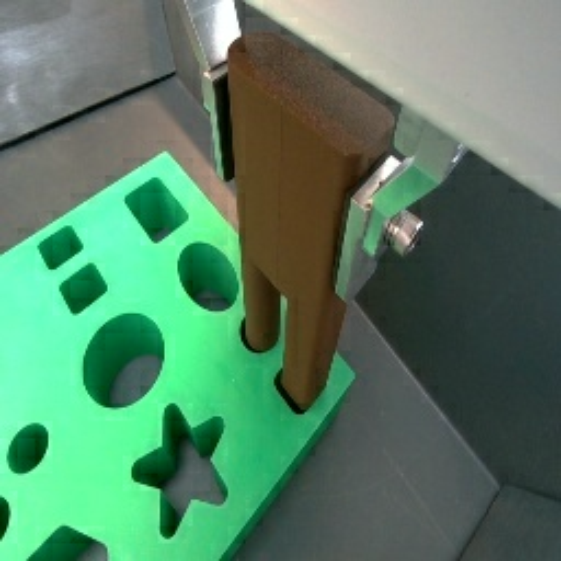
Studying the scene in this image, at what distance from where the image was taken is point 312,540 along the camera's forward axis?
23.1 cm

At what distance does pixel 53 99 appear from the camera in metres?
0.40

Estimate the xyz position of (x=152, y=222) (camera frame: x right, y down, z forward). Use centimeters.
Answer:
(-11.6, -4.2, 32.7)

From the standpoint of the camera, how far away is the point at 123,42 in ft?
1.40

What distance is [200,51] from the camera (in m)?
0.13

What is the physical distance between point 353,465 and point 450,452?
0.254 feet

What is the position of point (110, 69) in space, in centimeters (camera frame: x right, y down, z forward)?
(-20.3, -19.8, 42.2)

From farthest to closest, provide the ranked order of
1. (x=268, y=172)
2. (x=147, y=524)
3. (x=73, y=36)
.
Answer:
(x=73, y=36)
(x=147, y=524)
(x=268, y=172)

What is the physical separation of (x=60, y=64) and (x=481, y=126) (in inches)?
18.57

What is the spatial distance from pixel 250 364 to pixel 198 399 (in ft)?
0.12

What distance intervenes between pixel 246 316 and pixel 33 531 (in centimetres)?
14.3

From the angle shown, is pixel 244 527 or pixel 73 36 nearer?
pixel 244 527

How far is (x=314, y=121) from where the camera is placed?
108mm

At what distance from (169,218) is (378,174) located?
25.4 centimetres

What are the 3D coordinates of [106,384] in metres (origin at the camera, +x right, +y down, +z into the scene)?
(-0.127, 0.059, 0.257)

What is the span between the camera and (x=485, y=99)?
0.212 ft

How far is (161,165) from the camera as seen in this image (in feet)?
1.02

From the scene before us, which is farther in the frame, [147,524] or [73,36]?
[73,36]

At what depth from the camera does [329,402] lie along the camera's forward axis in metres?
0.22

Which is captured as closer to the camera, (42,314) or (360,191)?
(360,191)

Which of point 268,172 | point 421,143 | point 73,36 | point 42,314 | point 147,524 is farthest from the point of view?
point 73,36

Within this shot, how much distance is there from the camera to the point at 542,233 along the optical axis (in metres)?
0.20

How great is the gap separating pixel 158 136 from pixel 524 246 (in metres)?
0.37
